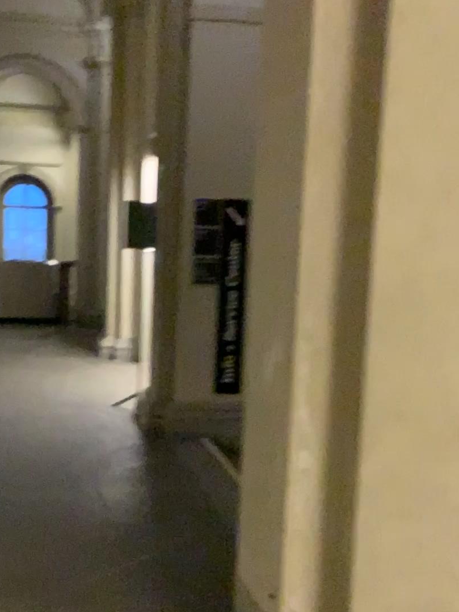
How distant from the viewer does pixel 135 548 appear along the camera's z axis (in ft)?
14.5

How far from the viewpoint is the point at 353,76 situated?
115 inches

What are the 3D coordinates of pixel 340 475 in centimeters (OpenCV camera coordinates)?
(37, 57, 303)

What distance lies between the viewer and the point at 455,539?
297 centimetres

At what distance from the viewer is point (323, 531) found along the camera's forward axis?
3057 millimetres

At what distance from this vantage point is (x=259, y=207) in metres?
3.26

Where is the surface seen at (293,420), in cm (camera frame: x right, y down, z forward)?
(21, 38, 303)

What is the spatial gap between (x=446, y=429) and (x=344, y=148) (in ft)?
3.11

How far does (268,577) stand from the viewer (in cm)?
320

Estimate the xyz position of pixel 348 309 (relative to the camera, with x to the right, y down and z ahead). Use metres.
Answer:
(0.38, 0.01, 2.97)

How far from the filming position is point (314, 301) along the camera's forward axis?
2.98 metres

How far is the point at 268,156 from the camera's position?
10.5 feet

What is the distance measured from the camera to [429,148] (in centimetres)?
283
